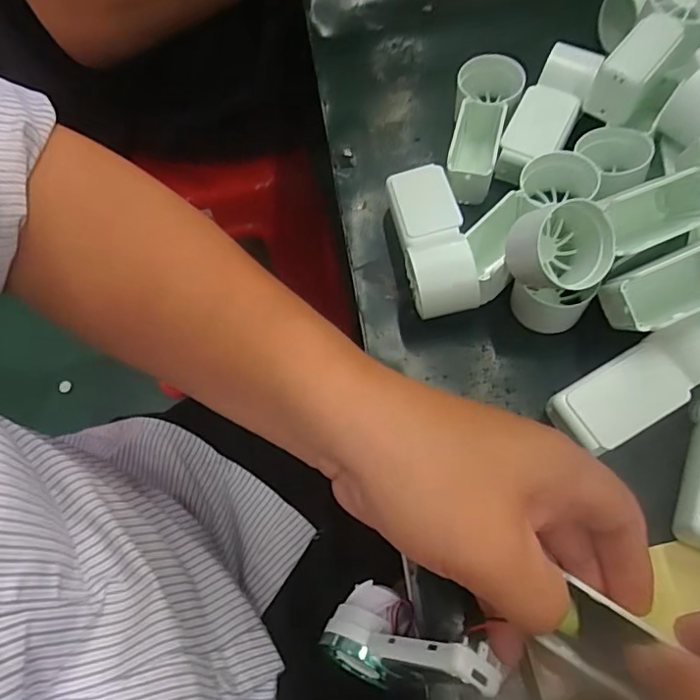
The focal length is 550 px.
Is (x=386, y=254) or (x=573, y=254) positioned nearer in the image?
(x=573, y=254)

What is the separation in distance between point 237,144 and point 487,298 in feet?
1.583

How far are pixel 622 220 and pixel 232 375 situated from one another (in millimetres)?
218

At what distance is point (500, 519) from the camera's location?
0.552 ft

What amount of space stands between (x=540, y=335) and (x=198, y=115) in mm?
500

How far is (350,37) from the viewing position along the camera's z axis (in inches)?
16.51

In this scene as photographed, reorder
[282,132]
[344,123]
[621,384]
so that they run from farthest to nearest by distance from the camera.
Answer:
1. [282,132]
2. [344,123]
3. [621,384]

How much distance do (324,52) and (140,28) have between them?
0.435ft

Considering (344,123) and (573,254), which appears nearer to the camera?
(573,254)

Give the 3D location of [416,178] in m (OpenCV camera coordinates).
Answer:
(0.038, -0.099, 0.318)

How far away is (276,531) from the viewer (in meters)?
0.390

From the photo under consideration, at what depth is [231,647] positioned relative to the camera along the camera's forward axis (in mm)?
283

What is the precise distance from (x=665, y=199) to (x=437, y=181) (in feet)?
0.385

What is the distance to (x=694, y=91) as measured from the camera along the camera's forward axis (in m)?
0.287

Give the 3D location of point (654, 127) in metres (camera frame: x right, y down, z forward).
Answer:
(0.171, -0.125, 0.308)

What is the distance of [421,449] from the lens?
17.8cm

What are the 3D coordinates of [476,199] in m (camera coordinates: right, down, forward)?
(0.075, -0.089, 0.326)

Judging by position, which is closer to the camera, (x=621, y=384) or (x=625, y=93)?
(x=621, y=384)

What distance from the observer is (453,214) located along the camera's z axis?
0.293m

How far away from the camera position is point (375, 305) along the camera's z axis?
311mm

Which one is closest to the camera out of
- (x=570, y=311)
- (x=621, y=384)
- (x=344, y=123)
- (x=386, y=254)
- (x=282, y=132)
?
(x=621, y=384)

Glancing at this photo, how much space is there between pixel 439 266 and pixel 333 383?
0.389 ft

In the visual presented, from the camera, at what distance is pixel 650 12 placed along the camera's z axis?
1.019ft
